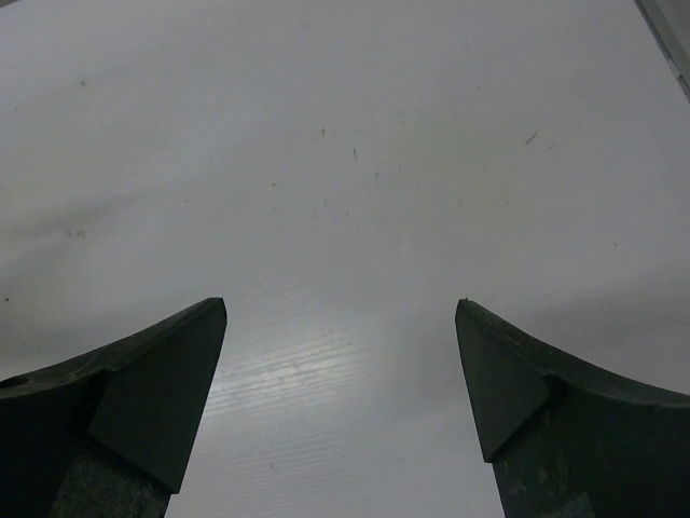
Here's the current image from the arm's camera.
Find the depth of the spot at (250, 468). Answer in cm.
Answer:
approximately 33 centimetres
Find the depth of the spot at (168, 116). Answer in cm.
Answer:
approximately 42 centimetres
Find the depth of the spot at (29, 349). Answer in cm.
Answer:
approximately 39 centimetres
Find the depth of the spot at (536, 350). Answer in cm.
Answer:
approximately 10 centimetres
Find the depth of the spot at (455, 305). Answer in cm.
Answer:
approximately 33 centimetres
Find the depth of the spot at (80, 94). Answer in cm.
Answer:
approximately 44 centimetres
